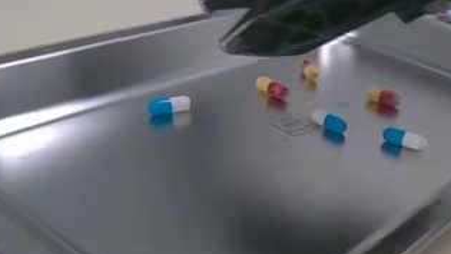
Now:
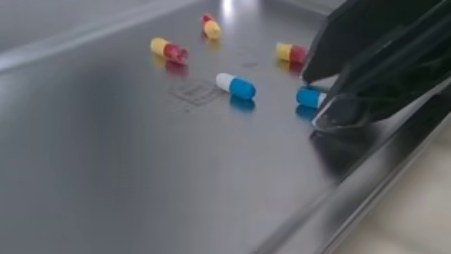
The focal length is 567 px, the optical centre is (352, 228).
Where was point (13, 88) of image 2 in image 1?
[136, 113]
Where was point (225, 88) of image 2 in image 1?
[319, 122]
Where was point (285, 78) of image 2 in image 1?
[374, 117]
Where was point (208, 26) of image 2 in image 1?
[307, 69]
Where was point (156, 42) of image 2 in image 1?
[261, 80]
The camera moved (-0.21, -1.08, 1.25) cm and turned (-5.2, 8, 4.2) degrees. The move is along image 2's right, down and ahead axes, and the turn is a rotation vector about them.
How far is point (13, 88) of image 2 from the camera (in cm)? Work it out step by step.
In image 1: (136, 113)
Lens distortion: too large to triangulate
Depth by eye: about 23.1 cm
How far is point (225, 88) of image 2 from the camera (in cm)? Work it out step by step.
In image 1: (319, 122)
Lens distortion: small
With the camera's turn undone = (319, 122) rotated by (5.2, -8, -4.2) degrees = (227, 71)
Parallax in y = 71 - 88 = -17 px
Pixels from centre = 71 - 228 = -157 px
Depth = (focal length * move down - pixels from centre * move ahead) / parallax = (567 * (-1.08) - (-157) * 1.25) / (-17) = (-612.36 - (-196.25)) / (-17) = -416.11 / (-17) = 24.5 cm
